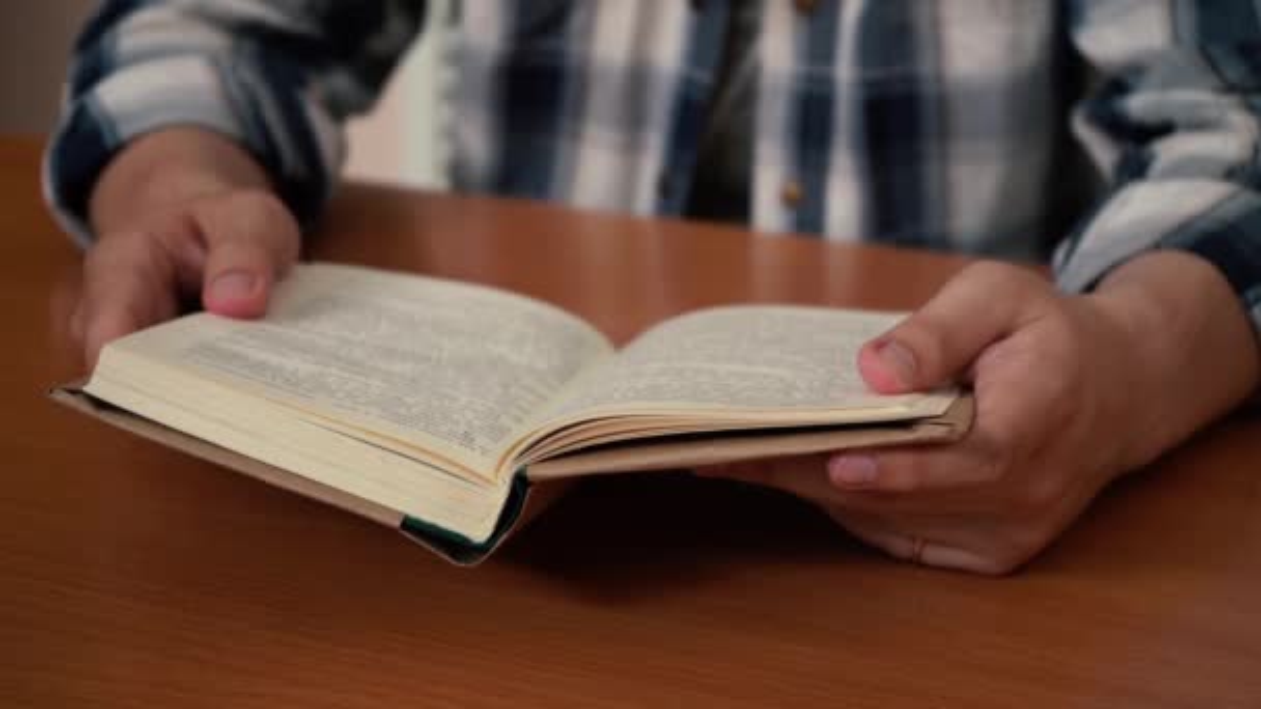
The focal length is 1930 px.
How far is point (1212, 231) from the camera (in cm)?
68.6
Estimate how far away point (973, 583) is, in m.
0.557
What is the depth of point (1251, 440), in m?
0.660
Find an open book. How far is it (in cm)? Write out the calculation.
Position in the image: (490, 394)
Opposite edges: (54, 394), (969, 401)
Apparent span = sqrt((969 - 54)^2 + (401 - 394)^2) = 915 px
Physical span ≈ 26.0 cm
Distance from the camera = focal length * physical span / apparent span = 1930 * 26.0 / 915 = 54.8 cm
